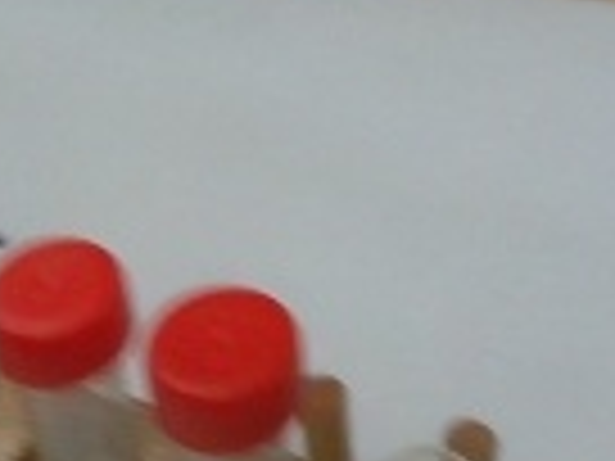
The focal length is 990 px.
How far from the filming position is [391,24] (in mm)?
423

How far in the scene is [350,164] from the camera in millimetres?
356

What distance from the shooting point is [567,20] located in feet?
1.348

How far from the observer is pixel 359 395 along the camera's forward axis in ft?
0.922

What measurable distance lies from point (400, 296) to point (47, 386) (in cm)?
18.2

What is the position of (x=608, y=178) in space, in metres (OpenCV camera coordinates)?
(0.103, -0.018, 0.337)

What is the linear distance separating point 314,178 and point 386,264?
0.051 meters

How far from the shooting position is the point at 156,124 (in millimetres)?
386

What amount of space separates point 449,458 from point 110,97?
29.9 centimetres

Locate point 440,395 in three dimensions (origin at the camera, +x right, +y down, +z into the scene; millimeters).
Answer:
(37, 46, 278)

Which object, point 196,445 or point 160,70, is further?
point 160,70

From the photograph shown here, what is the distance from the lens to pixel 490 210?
33.1 centimetres

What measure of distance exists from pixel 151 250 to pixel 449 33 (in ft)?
0.539

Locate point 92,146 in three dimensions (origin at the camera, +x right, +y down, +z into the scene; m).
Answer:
(-0.083, -0.033, 0.379)

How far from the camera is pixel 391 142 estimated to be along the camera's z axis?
1.193 feet

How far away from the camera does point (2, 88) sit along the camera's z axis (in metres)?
0.418

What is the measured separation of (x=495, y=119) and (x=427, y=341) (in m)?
0.110

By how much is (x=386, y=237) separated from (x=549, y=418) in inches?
3.35

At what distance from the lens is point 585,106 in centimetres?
36.7
